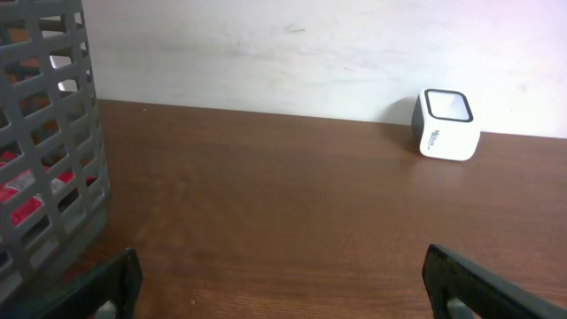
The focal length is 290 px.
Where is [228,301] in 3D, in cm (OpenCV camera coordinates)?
(-5.1, 12.8, 25.9)

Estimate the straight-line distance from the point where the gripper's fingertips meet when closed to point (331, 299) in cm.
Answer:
20.1

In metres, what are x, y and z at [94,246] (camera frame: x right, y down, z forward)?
(-0.201, 0.092, 0.301)

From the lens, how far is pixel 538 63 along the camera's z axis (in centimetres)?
52.7

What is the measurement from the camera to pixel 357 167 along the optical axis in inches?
18.16

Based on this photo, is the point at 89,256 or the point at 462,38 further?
the point at 462,38

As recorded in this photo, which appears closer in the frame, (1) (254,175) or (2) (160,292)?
(2) (160,292)

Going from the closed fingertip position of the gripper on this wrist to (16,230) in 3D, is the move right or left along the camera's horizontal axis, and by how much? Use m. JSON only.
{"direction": "left", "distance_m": 0.176}

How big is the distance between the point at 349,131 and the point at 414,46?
196mm

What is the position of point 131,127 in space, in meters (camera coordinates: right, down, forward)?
(-0.290, -0.063, 0.542)

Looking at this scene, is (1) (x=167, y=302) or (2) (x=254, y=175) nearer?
(1) (x=167, y=302)

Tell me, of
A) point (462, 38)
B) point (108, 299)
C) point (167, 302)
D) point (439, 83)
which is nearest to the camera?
point (108, 299)

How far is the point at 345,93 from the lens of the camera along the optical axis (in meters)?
0.593

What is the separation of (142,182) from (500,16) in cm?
64.7

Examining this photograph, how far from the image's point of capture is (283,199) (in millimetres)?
385

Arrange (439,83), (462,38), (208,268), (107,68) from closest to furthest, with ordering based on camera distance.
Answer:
1. (208,268)
2. (462,38)
3. (439,83)
4. (107,68)

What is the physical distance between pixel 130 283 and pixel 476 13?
631mm

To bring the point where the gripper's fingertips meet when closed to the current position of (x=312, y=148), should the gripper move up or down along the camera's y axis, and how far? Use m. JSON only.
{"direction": "up", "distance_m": 0.055}

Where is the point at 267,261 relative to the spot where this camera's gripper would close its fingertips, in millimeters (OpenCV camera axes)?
(-17, 72, 203)

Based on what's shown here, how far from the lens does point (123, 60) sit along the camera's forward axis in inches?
23.80

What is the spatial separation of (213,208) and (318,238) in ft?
0.443

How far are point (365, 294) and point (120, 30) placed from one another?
25.09 inches

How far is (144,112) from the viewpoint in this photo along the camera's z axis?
23.79 inches

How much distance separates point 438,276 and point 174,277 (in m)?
0.255

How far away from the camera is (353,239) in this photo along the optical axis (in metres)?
0.331

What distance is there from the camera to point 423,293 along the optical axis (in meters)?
0.275

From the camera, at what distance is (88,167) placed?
0.257 metres
